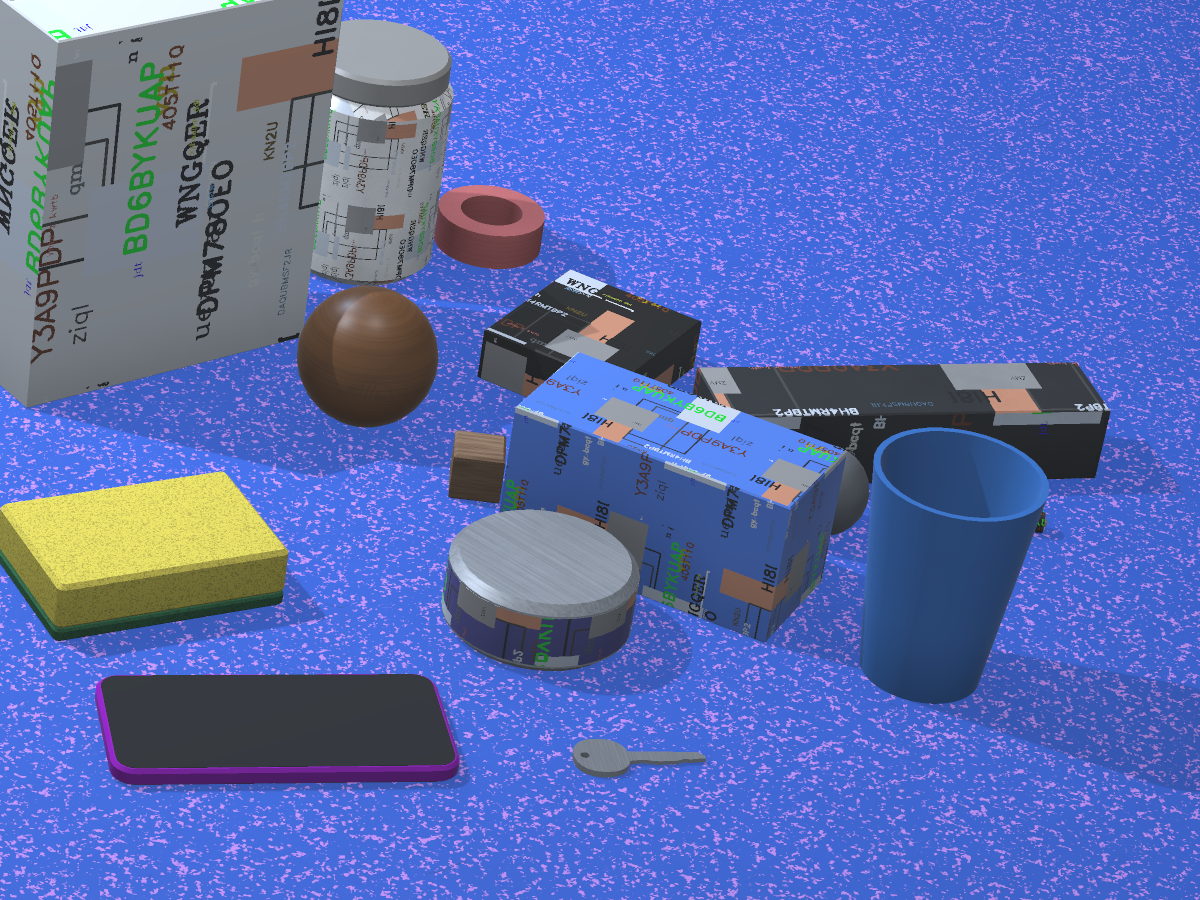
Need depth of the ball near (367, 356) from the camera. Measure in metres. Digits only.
2.01
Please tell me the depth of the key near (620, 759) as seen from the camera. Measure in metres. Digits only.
1.84
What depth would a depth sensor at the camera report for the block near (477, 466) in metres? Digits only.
2.00
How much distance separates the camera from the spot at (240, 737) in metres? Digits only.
1.81
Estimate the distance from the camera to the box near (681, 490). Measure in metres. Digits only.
1.93
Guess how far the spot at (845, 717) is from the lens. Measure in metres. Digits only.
1.90
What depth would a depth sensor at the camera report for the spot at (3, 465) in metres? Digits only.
1.98
